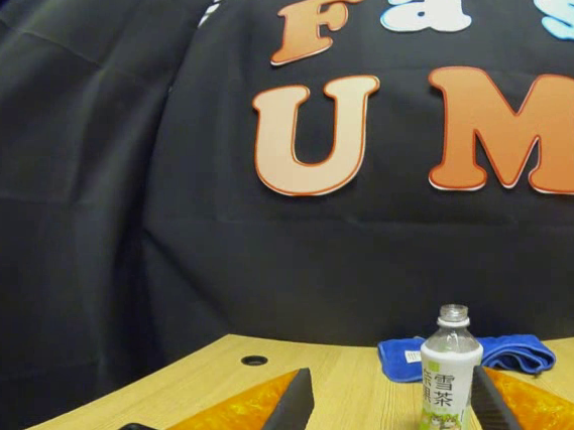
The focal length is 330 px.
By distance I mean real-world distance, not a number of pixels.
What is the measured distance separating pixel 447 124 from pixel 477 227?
247 millimetres

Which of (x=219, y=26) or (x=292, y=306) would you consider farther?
(x=219, y=26)

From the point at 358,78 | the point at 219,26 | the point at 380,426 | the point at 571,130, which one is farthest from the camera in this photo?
the point at 219,26

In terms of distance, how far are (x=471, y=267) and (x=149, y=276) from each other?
2.742 feet

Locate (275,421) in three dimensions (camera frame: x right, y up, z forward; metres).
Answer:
(-0.011, -0.083, 0.095)

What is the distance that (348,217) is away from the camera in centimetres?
64.1

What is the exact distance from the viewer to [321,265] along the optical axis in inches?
25.95

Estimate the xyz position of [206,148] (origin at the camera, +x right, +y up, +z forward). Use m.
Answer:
(-0.221, 0.195, 0.822)

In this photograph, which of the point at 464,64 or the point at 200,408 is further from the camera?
the point at 464,64

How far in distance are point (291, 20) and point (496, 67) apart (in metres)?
0.59

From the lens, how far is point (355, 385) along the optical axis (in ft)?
1.50

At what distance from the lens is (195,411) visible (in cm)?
37.7

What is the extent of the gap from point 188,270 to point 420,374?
2.023 ft

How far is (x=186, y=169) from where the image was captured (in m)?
0.84

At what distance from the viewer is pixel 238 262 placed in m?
0.74

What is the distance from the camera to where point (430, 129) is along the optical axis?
1.909 ft

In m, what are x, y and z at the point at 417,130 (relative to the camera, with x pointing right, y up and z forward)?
(0.253, 0.201, 0.594)

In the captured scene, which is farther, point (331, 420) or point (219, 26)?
point (219, 26)

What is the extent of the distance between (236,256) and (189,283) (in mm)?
181

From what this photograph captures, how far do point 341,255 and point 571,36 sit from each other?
2.750ft

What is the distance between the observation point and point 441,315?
0.802 feet

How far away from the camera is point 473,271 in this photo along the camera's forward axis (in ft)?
1.76

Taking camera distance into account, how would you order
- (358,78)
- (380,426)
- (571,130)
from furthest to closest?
1. (358,78)
2. (571,130)
3. (380,426)
